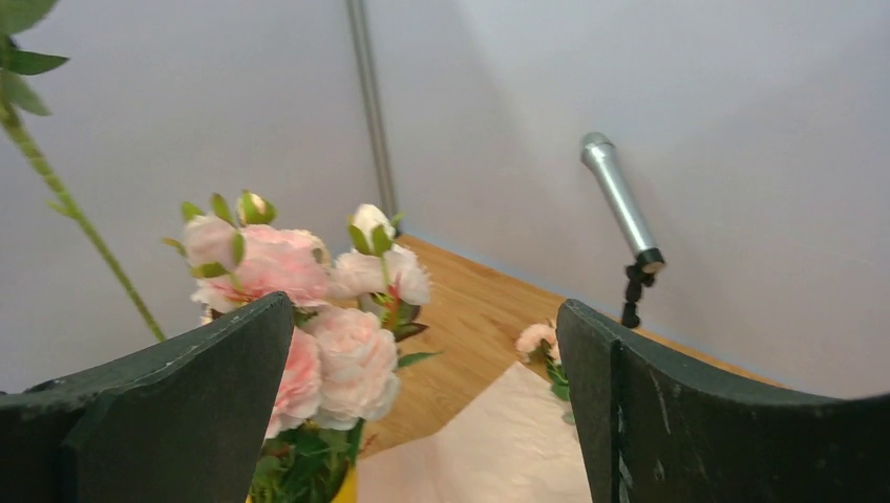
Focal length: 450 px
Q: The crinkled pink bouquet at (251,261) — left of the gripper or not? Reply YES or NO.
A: YES
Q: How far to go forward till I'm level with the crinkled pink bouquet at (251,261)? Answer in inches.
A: Approx. 2.5 in
